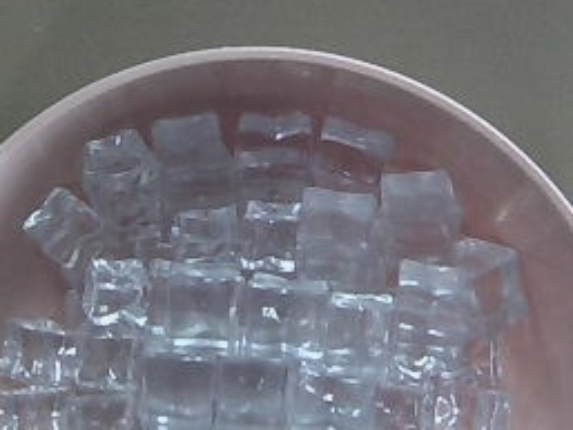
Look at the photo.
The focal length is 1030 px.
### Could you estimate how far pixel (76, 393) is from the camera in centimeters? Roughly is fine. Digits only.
33

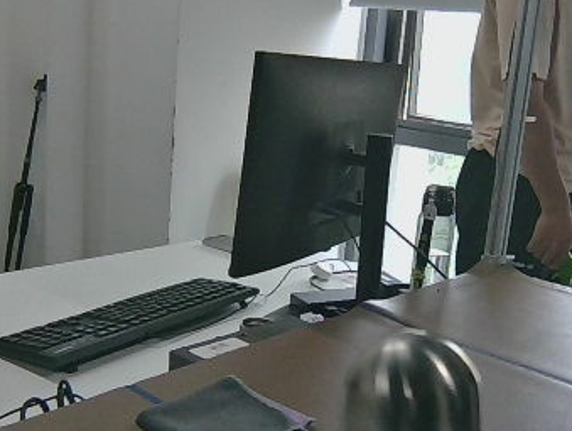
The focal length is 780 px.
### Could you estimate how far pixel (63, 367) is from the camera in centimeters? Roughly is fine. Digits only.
110

